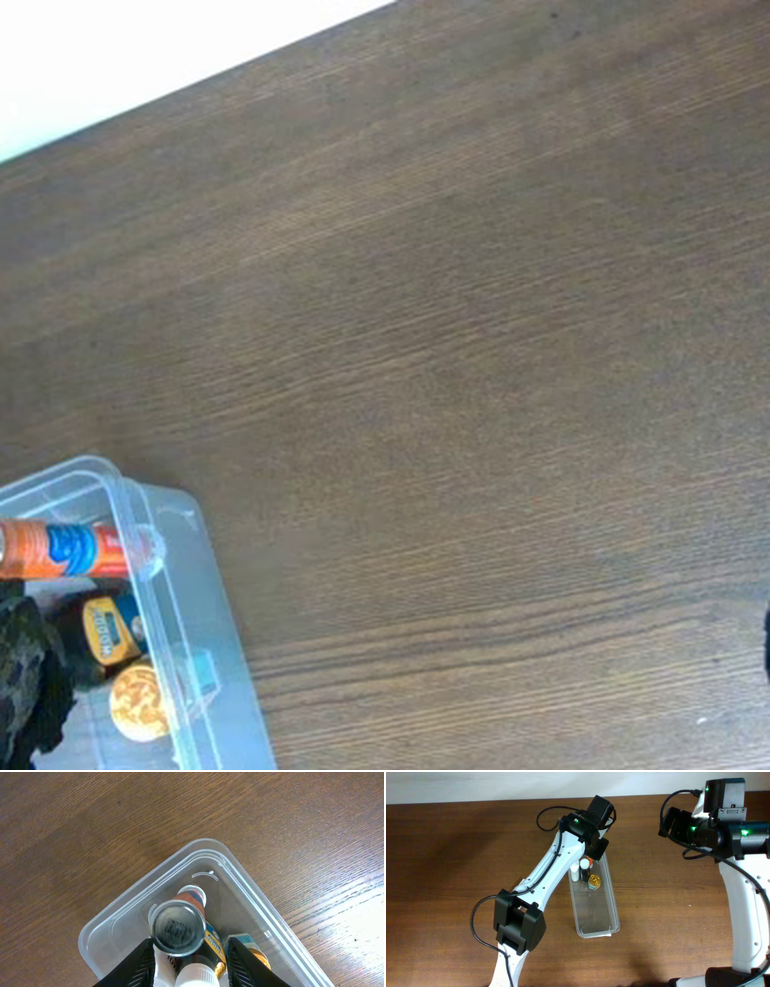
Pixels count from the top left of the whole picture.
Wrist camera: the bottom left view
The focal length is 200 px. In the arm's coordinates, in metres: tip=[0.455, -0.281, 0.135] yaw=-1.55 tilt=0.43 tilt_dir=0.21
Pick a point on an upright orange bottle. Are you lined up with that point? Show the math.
Upright orange bottle: at (177, 928)
Spot straight below the gripper: (190, 948)
Gap right in the image ≈ -0.006 m
Gap up in the image ≈ 0.011 m
Image right, in the arm's axes = (cos(yaw), sin(yaw)) = (cos(-1.55), sin(-1.55)) = (0.021, -1.000)
Image up, in the arm's axes = (-sin(yaw), cos(yaw)) = (1.000, 0.021)
Move = gap right × image right + gap up × image up = -0.006 × (0.021, -1.000) + 0.011 × (1.000, 0.021) = (0.011, 0.006) m
Goal = tip + move = (0.455, -0.281) + (0.011, 0.006) = (0.466, -0.275) m
Length of the move = √(0.011² + 0.006²) = 0.013 m
Lined up (within 0.02 m)? 0.013 < 0.02, so yes
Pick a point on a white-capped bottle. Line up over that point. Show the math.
White-capped bottle: at (195, 977)
Spot straight below the gripper: (190, 948)
Gap right in the image ≈ 0.001 m
Gap up in the image ≈ -0.028 m
Image right, in the arm's axes = (cos(yaw), sin(yaw)) = (cos(-1.55), sin(-1.55)) = (0.021, -1.000)
Image up, in the arm's axes = (-sin(yaw), cos(yaw)) = (1.000, 0.021)
Move = gap right × image right + gap up × image up = 0.001 × (0.021, -1.000) + (-0.028) × (1.000, 0.021) = (-0.028, -0.002) m
Goal = tip + move = (0.455, -0.281) + (-0.028, -0.002) = (0.427, -0.283) m
Length of the move = √((-0.028)² + (-0.002)²) = 0.028 m
Lined up to begin with (within 0.02 m)? 0.028 ≥ 0.02, so no
